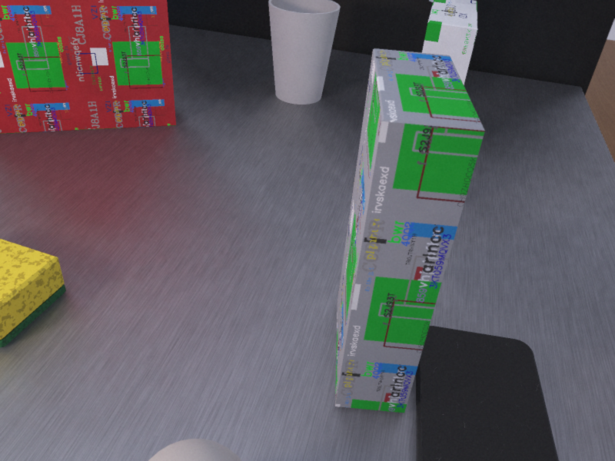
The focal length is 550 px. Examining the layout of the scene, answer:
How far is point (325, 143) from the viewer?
1.999 feet

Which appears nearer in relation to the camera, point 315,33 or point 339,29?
point 315,33

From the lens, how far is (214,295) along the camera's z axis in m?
0.400

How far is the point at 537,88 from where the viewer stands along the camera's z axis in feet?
2.618

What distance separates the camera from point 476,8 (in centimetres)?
45.5

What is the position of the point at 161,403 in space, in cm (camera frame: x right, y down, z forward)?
(-8.6, 10.2, 32.3)

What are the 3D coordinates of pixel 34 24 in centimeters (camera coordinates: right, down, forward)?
(-25.8, -19.5, 52.2)

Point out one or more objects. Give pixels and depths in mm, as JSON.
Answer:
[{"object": "cup", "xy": [301, 47], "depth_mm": 640}, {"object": "box", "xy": [401, 222], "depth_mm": 249}]

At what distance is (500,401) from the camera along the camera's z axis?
13.06 inches

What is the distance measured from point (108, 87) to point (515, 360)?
1.532 ft

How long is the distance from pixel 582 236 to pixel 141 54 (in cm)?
46.2

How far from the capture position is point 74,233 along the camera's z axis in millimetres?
447

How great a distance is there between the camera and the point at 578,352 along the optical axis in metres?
0.380

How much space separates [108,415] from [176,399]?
39 millimetres

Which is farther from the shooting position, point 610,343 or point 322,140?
point 322,140

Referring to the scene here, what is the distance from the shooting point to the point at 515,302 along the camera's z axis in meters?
0.418

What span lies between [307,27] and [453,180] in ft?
1.466

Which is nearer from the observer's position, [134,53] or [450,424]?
[450,424]
